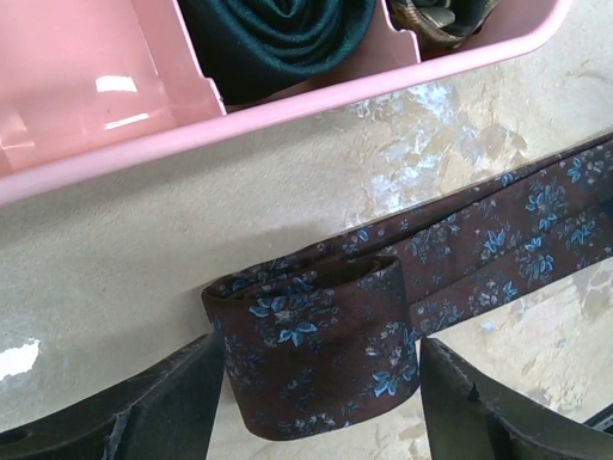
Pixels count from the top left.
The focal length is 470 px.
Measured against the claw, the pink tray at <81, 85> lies left.
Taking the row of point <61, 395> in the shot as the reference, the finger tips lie above it.
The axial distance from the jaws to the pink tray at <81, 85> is 7.7 cm.
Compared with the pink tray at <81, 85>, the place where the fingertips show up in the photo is lower.
